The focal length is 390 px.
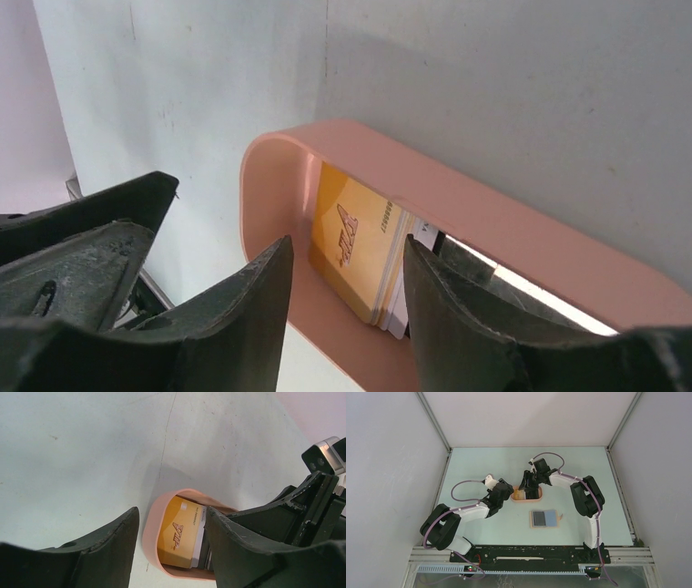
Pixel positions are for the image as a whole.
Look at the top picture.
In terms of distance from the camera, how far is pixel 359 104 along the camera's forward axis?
0.584ft

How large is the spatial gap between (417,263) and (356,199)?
0.065 meters

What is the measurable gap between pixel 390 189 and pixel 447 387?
0.064m

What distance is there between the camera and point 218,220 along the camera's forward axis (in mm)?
314

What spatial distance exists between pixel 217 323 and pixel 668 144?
126 millimetres

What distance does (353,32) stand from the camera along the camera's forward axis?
0.168 meters

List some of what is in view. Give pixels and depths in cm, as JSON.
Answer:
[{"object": "cards", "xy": [357, 247], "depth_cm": 18.6}]

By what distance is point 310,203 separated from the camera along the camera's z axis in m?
0.214

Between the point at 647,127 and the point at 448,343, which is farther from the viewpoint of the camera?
the point at 647,127

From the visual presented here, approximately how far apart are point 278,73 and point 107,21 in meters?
0.224

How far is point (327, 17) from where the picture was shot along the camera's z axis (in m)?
0.174

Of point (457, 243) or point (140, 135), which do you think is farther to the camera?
point (140, 135)

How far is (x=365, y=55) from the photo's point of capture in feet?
0.550

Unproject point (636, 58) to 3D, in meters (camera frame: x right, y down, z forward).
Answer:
(0.081, -0.038, 0.107)

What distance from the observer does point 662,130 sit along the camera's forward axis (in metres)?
0.108

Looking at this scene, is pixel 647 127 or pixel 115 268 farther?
pixel 115 268

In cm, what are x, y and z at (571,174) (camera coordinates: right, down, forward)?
(7.4, -0.7, 12.8)

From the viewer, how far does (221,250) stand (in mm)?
328
